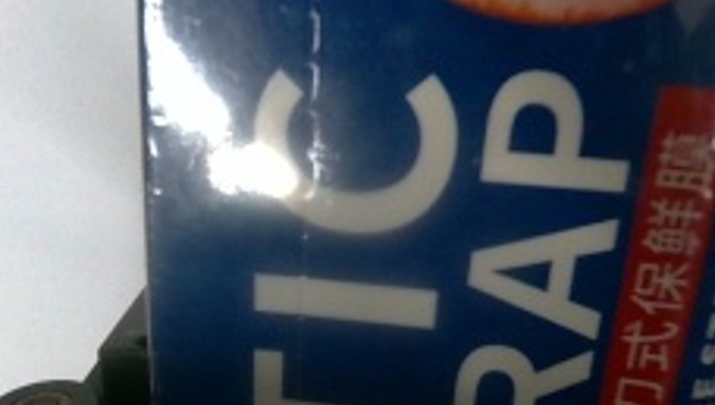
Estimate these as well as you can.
pixel of the box	(x=434, y=240)
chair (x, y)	Chair not found.
